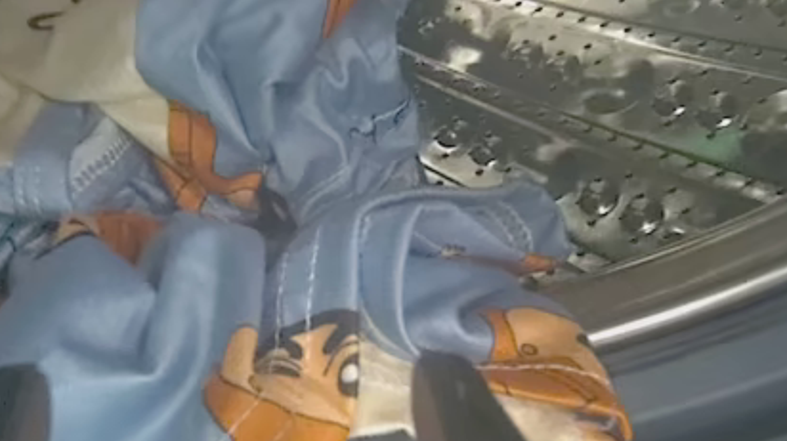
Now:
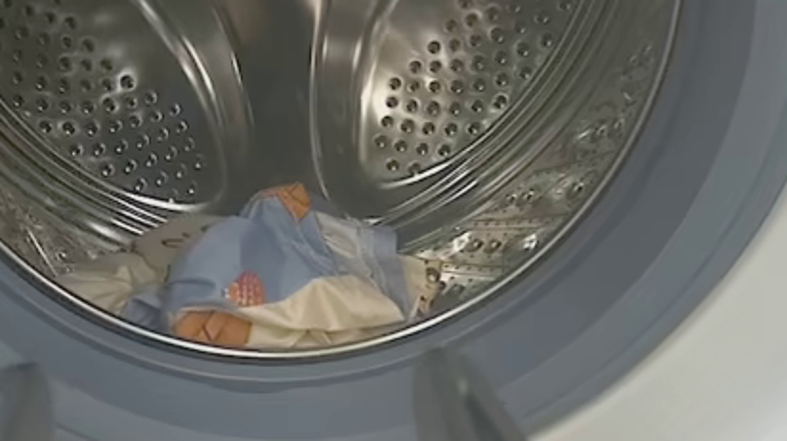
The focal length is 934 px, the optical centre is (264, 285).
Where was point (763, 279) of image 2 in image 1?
out of view
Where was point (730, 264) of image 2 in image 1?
out of view
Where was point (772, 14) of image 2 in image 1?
out of view
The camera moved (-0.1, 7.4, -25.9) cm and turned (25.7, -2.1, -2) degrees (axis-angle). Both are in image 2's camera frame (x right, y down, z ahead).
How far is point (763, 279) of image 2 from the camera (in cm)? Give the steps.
Same point in image 1: out of view, so can't triangulate
Estimated depth ≈ 33.1 cm
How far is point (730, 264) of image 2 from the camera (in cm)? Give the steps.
Same point in image 1: out of view, so can't triangulate
Estimated depth ≈ 32.4 cm
